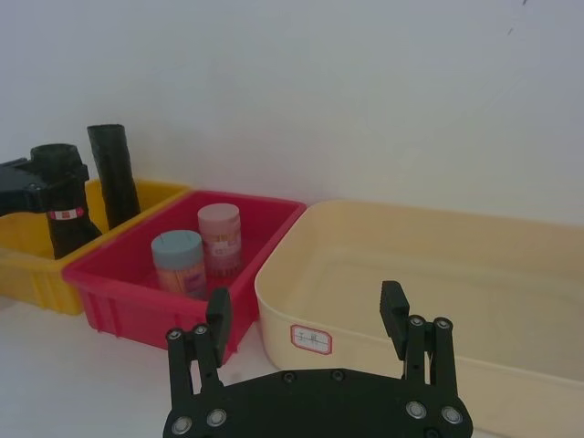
Q: What is the direct line distance between the bag at (61, 216) and the spot at pixel (8, 156)? No need to be exact.
A: 40 centimetres
Q: What is the direct line distance between the spot at pixel (99, 258) and the spot at pixel (435, 73)? No need to be exact.
A: 41 centimetres
Q: What is the direct line distance between the spot at pixel (376, 301) and the spot at pixel (22, 287)? No need to be exact.
A: 39 centimetres
Q: What is the direct line distance between the spot at pixel (303, 121) and the spot at pixel (83, 404)? No need to be exact.
A: 38 centimetres
Q: Which one is more distant from the lens: the bag at (61, 216) or the spot at pixel (303, 121)?
A: The spot at pixel (303, 121)
Q: From where this photo was taken, how far away is the spot at pixel (376, 301)? No need to be exact.
A: 41 centimetres
Q: In terms of distance from the camera, does the spot at pixel (435, 73) exceed the spot at pixel (8, 156)?
A: No
